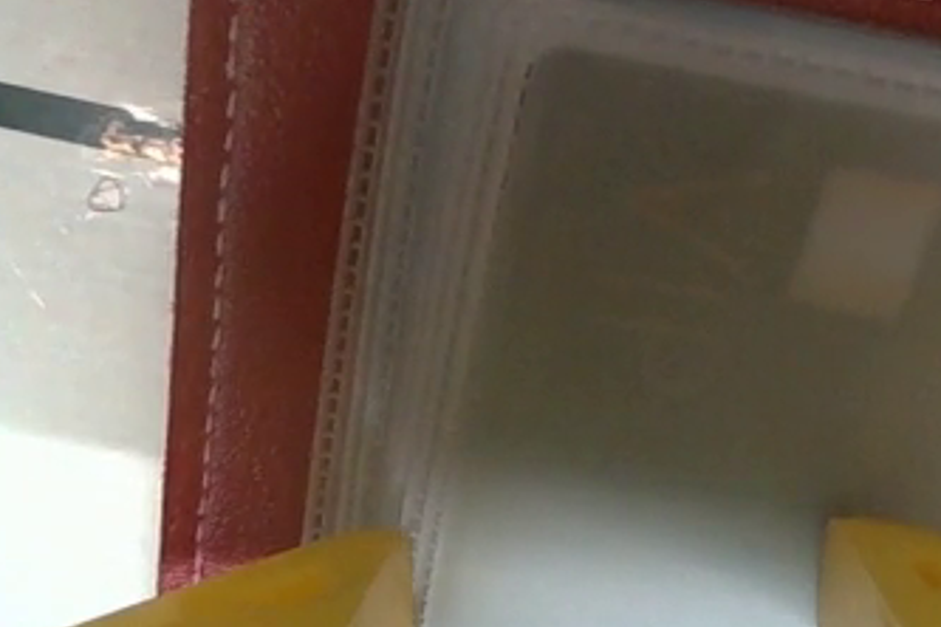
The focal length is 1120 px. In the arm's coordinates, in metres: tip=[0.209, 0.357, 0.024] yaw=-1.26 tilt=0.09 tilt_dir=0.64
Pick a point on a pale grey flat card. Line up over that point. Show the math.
Pale grey flat card: pixel (877, 306)
Going straight down, the gripper lands at: (617, 587)
Gap right in the image ≈ 0.019 m
Gap up in the image ≈ 0.026 m
Image right, in the arm's axes = (cos(yaw), sin(yaw)) = (cos(-1.26), sin(-1.26)) = (0.306, -0.952)
Image up, in the arm's axes = (-sin(yaw), cos(yaw)) = (0.952, 0.306)
Move = gap right × image right + gap up × image up = 0.019 × (0.306, -0.952) + 0.026 × (0.952, 0.306) = (0.031, -0.010) m
Goal = tip + move = (0.209, 0.357) + (0.031, -0.010) = (0.240, 0.347) m
Distance to move = √(0.031² + (-0.010)²) = 0.033 m
Lined up already (within 0.02 m)? 0.033 ≥ 0.02, so no
